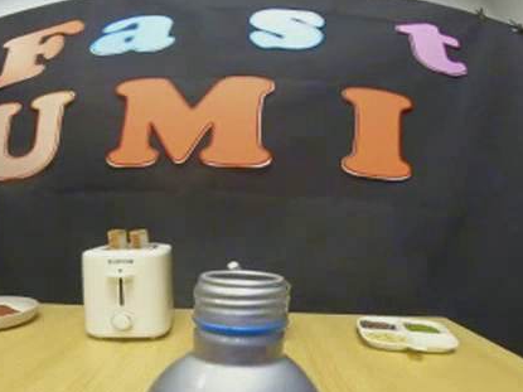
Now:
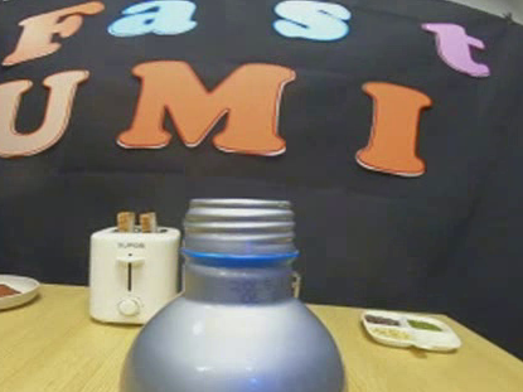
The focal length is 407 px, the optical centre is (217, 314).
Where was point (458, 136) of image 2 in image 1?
[441, 137]
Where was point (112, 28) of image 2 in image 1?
[94, 47]
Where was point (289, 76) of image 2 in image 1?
[268, 87]
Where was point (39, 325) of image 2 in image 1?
[37, 342]
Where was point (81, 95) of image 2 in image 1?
[68, 116]
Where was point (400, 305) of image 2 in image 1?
[395, 308]
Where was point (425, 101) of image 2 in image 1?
[405, 104]
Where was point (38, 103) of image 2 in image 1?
[28, 126]
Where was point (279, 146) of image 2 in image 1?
[264, 158]
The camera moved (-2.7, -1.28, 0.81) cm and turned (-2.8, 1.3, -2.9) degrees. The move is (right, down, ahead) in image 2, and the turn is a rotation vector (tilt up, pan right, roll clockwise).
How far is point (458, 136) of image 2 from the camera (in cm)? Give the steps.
Match in image 1: (441, 137)
Lens distortion: too large to triangulate
Depth by eye ≈ 73.8 cm
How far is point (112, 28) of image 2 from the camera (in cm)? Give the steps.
Match in image 1: (94, 47)
Lens distortion: too large to triangulate
Depth by eye ≈ 73.9 cm
